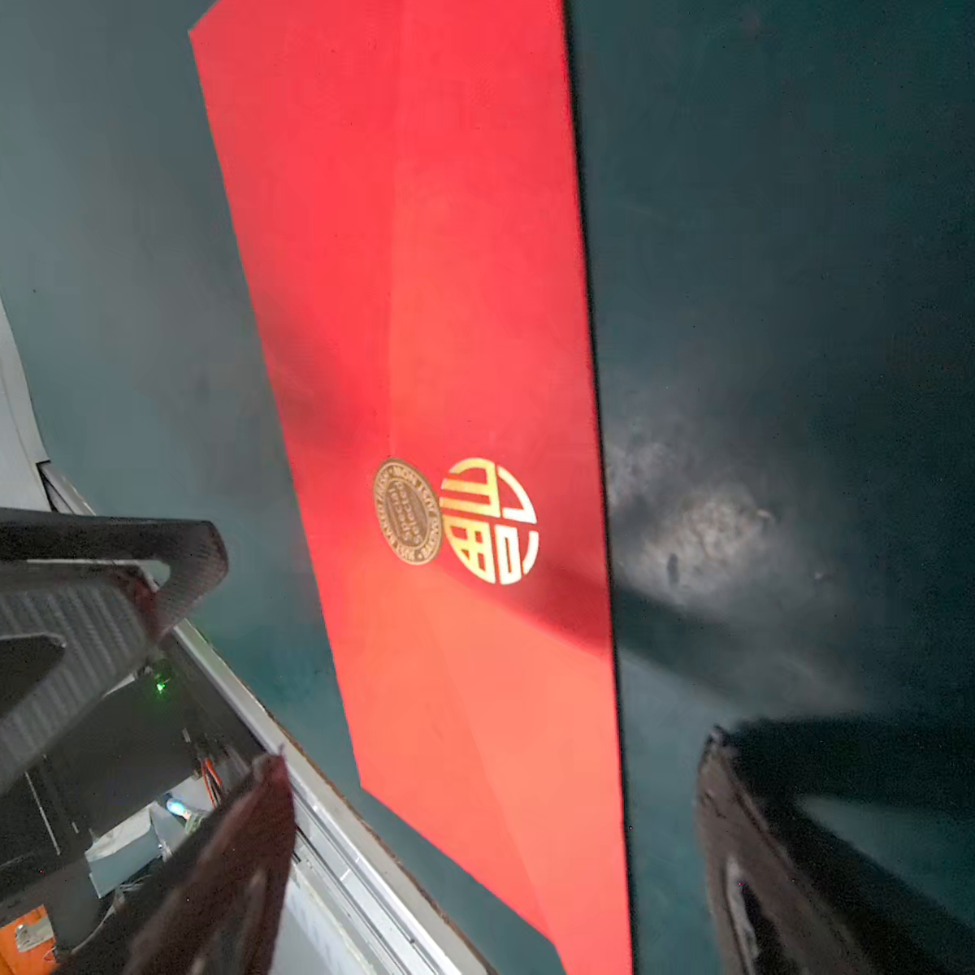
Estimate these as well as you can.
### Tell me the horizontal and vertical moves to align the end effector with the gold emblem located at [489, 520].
right 0.000 m, up 0.030 m

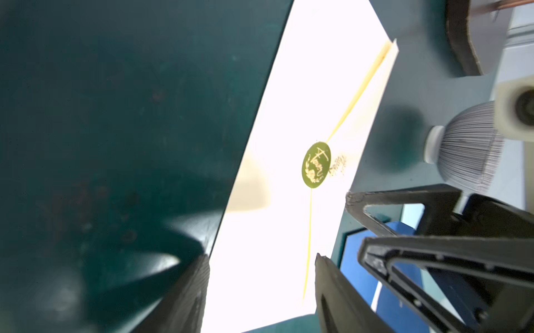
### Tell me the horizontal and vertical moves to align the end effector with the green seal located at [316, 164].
right 0.036 m, up 0.028 m

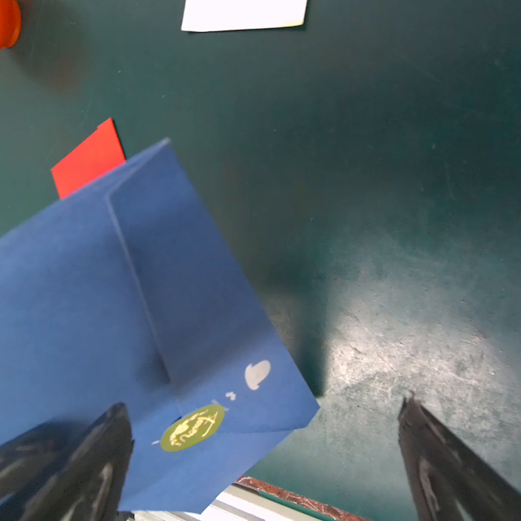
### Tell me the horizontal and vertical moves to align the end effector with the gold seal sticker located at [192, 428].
left 0.031 m, down 0.038 m

